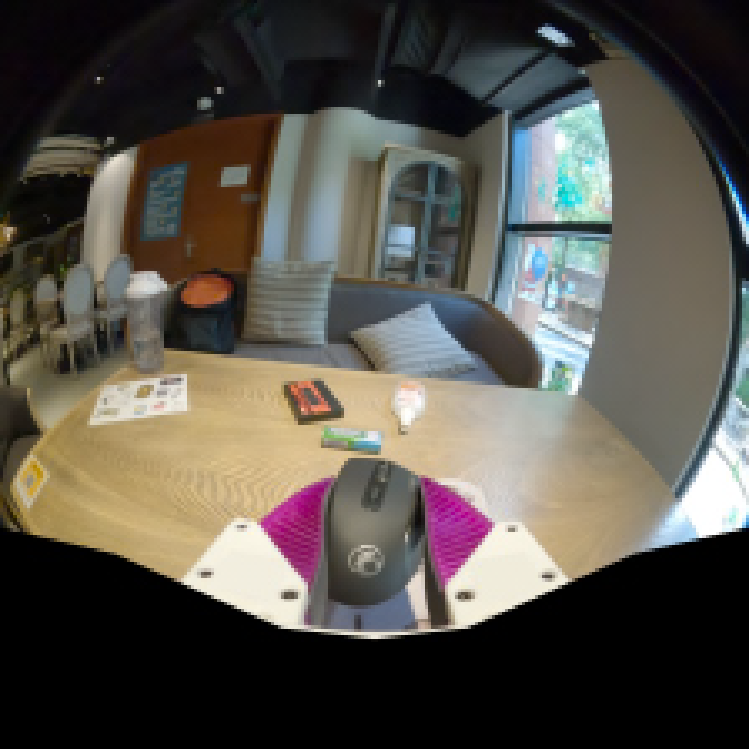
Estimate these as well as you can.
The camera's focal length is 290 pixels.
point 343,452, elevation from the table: 0.0 cm
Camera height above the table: 26.4 cm
